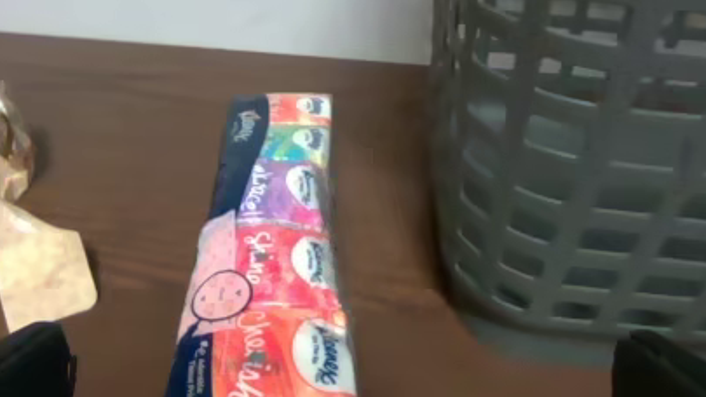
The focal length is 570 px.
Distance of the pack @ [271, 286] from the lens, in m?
around 0.254 m

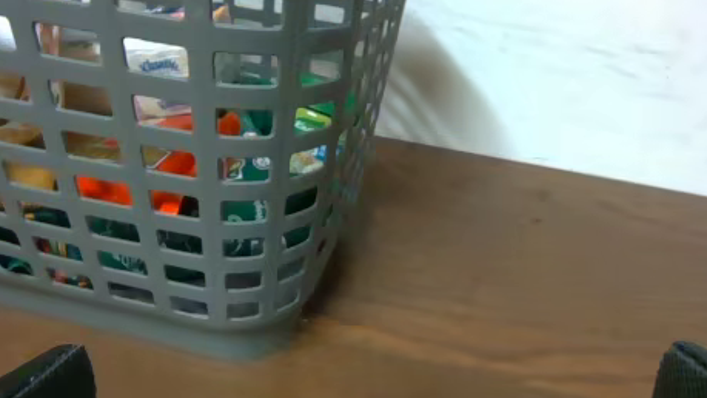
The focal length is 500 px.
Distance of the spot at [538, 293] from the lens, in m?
around 0.393 m

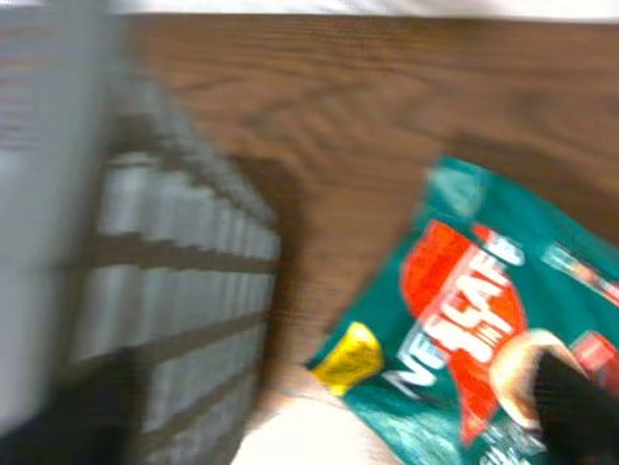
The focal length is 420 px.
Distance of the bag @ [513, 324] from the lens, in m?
around 0.255 m

